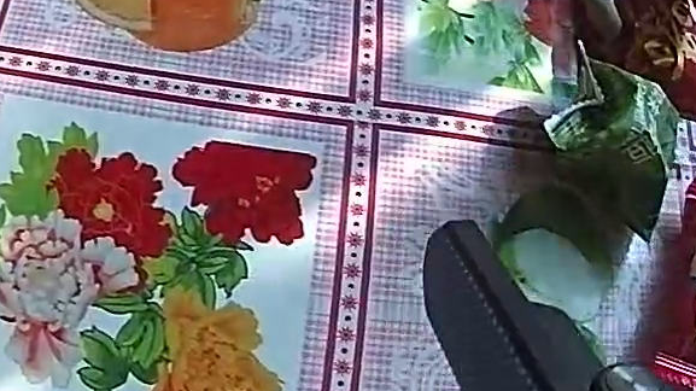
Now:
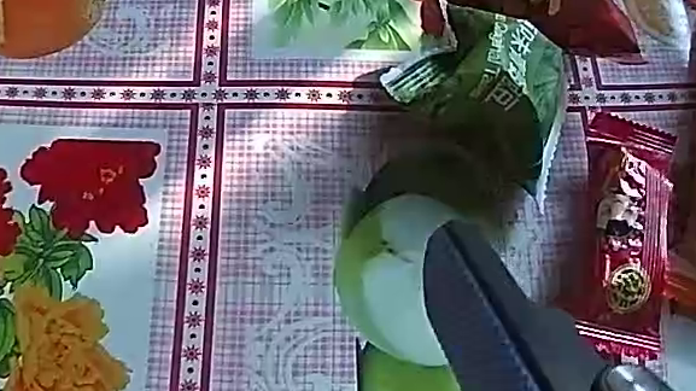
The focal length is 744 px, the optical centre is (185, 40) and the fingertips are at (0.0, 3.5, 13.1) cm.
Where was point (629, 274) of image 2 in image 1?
out of view
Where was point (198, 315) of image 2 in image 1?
[350, 330]
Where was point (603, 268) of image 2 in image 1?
out of view
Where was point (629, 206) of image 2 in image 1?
out of view
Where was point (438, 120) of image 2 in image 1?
[574, 164]
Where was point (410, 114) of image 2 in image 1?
[551, 157]
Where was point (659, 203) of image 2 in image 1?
out of view
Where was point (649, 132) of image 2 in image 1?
out of view
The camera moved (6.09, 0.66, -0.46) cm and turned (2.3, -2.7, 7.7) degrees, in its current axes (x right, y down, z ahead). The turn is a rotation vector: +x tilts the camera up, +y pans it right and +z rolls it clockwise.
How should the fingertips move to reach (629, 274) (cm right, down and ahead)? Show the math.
Match in image 1: out of view, so can't triangulate
Estimated depth ≈ 16.2 cm
Right of the camera ≈ 11.6 cm
Down from the camera ≈ 6.1 cm
From the fingertips = (right, down, depth) - fingertips = (11.6, 6.1, 16.2) - (0.0, 3.5, 13.1) = (11.6, 2.6, 3.1) cm
Would closing now pinch that exact spot? no
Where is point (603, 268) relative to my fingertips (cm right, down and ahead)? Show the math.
Match in image 1: out of view, so can't triangulate
Estimated depth ≈ 16.5 cm
Right of the camera ≈ 10.9 cm
Down from the camera ≈ 5.9 cm
From the fingertips = (right, down, depth) - fingertips = (10.9, 5.9, 16.5) - (0.0, 3.5, 13.1) = (10.9, 2.4, 3.4) cm
Would closing now pinch that exact spot? no
